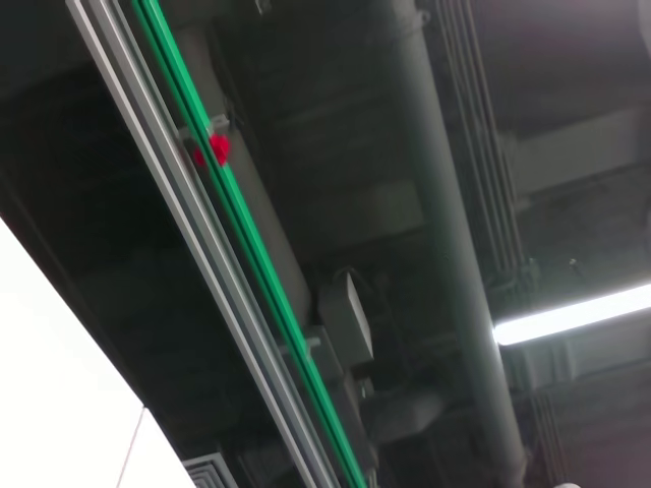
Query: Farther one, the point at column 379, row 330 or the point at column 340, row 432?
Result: point at column 379, row 330
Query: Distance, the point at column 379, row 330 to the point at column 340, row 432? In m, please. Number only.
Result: 0.68
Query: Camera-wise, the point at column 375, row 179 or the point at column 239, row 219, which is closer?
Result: point at column 239, row 219
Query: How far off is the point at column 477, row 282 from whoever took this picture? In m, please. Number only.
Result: 2.56
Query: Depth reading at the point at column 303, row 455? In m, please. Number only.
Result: 2.67
